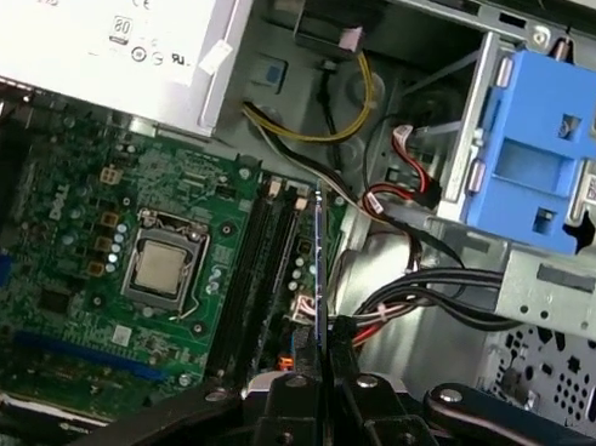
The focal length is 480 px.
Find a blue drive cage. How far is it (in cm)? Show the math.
Location: (538, 119)
Edges: (515, 240), (558, 62)
Apparent size = √((558 − 515)² + (240 − 62)²) = 183 px
Real size ≈ 8.0 cm
Distance from the camera = focal length × real size / apparent size = 480 × 8.0 / 183 = 21.0 cm
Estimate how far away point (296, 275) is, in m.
0.34
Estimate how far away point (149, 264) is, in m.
0.34
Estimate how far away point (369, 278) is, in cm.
37.2
